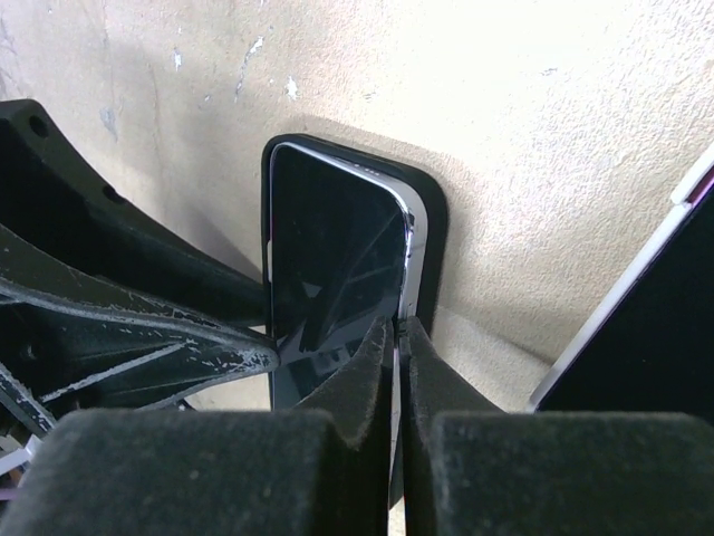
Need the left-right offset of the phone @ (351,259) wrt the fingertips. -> 0.015 metres left
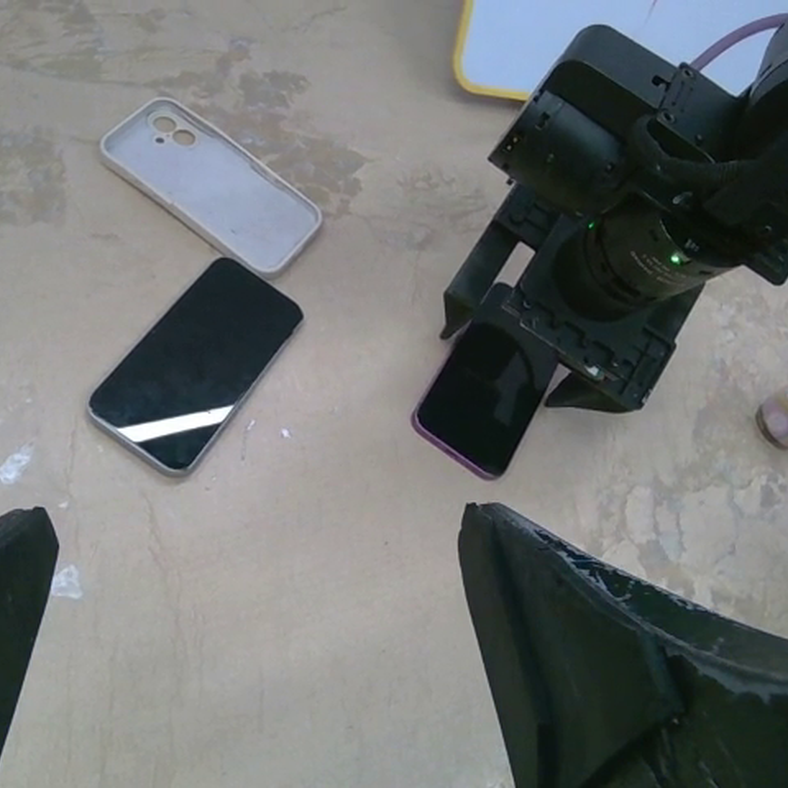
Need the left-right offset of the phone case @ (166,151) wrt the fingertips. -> 0.083 metres left
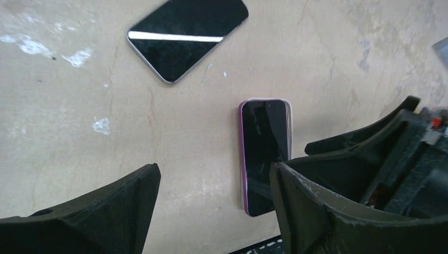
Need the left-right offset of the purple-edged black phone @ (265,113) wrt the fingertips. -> 0.057 metres right
